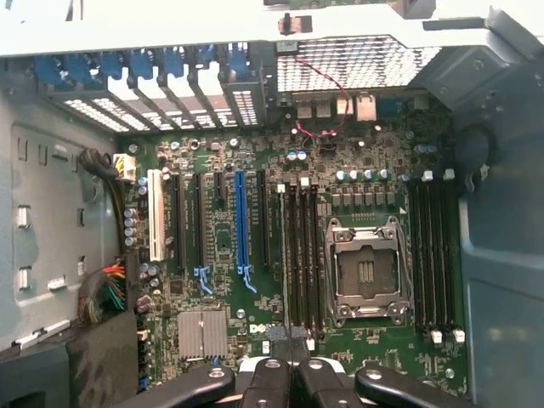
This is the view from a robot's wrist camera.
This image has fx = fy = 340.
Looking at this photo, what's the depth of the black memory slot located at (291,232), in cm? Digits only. 32.3
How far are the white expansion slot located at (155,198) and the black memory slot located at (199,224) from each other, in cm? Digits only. 4.7
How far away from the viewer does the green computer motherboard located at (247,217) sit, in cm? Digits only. 32.6
